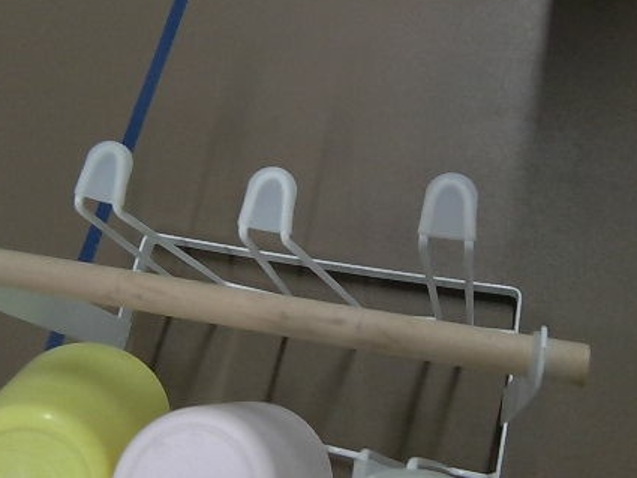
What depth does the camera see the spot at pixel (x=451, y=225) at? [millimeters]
248 mm
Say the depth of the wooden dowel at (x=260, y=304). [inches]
9.1 in
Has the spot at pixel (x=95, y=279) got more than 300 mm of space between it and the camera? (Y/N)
N
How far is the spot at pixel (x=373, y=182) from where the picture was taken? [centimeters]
43.1 cm
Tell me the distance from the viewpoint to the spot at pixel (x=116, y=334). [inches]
16.1 in
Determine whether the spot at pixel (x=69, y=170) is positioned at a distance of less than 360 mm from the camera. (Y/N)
N
